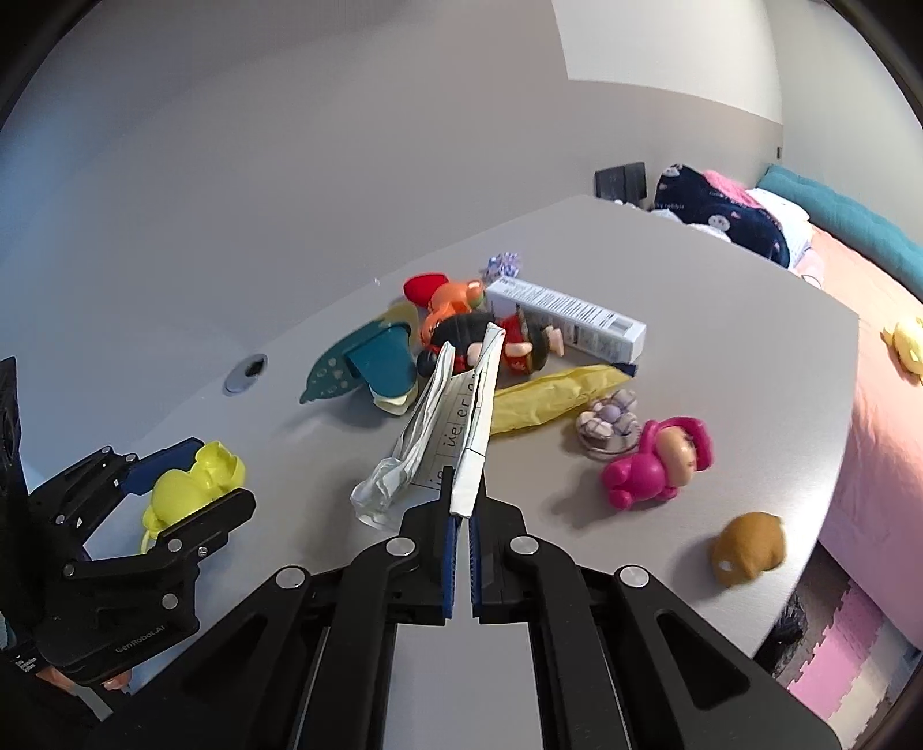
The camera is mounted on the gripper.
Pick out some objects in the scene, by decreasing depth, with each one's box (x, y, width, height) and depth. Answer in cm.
1. orange toy figure: [403, 273, 82, 73], 31.0 cm
2. teal toy: [299, 302, 120, 113], 23.9 cm
3. white box: [486, 277, 160, 86], 23.6 cm
4. yellow plastic wrapper: [491, 364, 139, 71], 21.7 cm
5. pink toy figure: [601, 417, 112, 92], 15.7 cm

